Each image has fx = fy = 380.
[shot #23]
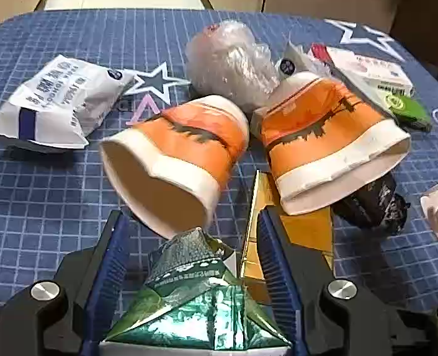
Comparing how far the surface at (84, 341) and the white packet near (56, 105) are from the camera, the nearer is the surface at (84, 341).
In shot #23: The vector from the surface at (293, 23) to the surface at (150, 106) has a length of 29 centimetres.
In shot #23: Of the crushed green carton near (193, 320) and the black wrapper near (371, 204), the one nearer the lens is the crushed green carton.
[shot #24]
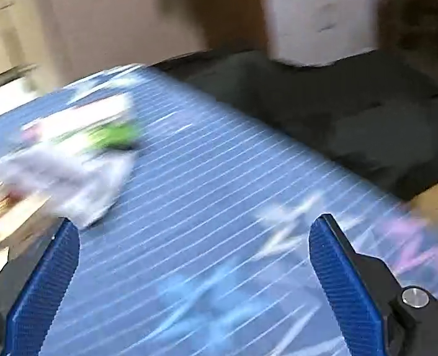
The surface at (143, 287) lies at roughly 24 centimetres from the camera.
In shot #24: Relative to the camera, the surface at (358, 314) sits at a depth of 8 centimetres.
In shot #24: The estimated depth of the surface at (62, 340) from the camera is 21 centimetres.
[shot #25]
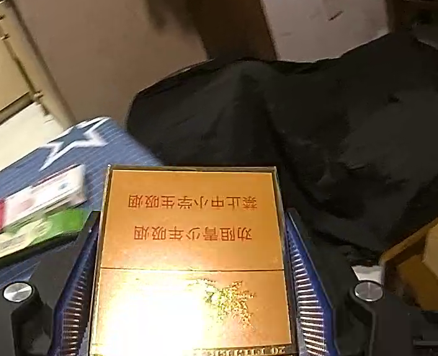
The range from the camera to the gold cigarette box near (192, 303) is 9 centimetres.
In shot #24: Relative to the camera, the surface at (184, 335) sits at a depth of 21 centimetres.
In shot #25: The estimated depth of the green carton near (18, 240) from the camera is 34 centimetres.
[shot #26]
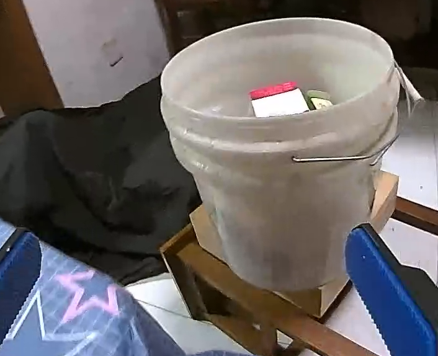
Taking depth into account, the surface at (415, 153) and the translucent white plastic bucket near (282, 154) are 89 centimetres apart.
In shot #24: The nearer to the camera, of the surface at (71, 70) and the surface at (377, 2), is the surface at (71, 70).
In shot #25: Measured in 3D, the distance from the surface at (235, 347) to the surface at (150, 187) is 5 centimetres.
